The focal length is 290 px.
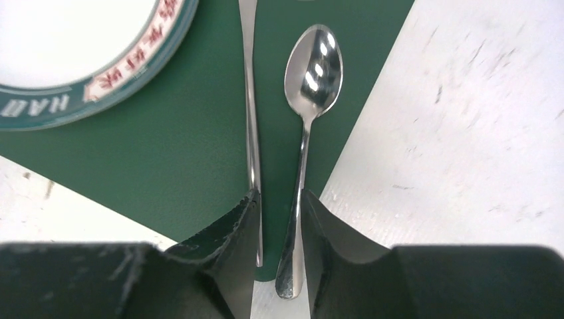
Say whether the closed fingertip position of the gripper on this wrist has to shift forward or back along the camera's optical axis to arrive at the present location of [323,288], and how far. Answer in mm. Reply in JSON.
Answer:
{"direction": "back", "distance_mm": 77}

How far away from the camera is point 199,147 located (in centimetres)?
19.0

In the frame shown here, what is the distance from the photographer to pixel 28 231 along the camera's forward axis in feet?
0.61

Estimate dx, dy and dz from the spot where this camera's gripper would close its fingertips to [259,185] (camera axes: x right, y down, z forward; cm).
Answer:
(-1.4, -0.2, 3.9)

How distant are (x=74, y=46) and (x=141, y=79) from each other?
0.06 meters

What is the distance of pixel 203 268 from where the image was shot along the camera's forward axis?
0.146 feet

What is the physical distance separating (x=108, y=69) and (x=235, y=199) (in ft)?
0.37

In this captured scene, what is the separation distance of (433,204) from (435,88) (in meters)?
0.08

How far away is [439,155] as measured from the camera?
0.19 metres

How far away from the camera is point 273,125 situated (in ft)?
0.63

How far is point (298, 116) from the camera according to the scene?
192 millimetres

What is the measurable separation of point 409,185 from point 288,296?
109mm

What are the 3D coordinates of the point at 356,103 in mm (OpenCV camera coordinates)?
(50, -40, 193)

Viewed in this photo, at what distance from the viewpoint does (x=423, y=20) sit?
195mm

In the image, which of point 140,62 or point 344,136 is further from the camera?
point 344,136

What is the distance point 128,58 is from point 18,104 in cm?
6.9

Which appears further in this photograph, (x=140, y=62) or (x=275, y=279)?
(x=275, y=279)

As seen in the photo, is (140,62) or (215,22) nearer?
(140,62)

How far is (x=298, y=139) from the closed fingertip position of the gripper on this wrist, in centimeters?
5.5

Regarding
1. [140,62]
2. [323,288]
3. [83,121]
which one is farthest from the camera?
[83,121]

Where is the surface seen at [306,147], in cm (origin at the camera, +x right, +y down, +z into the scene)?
(1.6, -1.0, 19.1)

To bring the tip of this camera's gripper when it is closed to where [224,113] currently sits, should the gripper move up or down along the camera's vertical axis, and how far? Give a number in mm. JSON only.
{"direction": "up", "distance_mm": 50}

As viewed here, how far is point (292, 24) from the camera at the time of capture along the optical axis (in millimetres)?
193

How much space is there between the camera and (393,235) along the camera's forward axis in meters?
0.19

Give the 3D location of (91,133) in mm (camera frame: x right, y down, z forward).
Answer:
(-127, -19, 189)

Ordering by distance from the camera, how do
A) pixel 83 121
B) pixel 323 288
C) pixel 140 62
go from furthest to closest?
pixel 83 121
pixel 140 62
pixel 323 288

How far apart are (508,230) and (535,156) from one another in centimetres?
5.4
